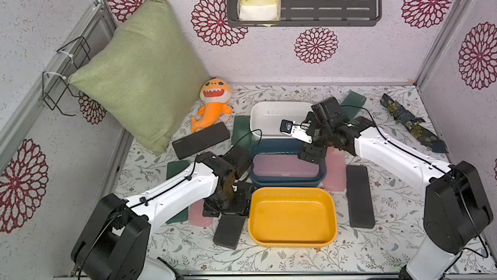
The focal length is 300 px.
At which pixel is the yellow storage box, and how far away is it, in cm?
(307, 215), 87.8 cm
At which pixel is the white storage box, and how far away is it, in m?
(265, 115), 1.126 m
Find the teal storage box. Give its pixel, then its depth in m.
(271, 157), 1.024 m
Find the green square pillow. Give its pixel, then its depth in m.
(144, 70), 0.593 m
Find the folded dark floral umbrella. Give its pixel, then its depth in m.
(397, 109), 1.105 m
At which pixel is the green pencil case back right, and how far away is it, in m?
(352, 104), 1.178 m
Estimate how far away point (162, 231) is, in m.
0.86
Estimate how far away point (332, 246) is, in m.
0.83
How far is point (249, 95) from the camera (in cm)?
120.4
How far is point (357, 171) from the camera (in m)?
0.97
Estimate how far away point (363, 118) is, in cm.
66.6
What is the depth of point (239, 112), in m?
1.15
